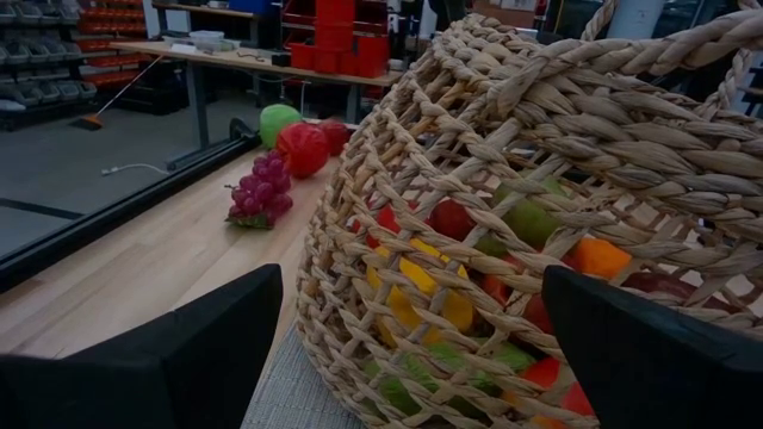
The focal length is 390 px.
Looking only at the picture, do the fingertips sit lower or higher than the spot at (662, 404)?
higher
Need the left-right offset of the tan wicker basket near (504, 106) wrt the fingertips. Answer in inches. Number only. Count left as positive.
-1.3
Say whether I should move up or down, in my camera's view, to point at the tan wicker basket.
up
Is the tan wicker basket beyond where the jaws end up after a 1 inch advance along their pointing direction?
yes
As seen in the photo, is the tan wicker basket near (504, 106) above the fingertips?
yes
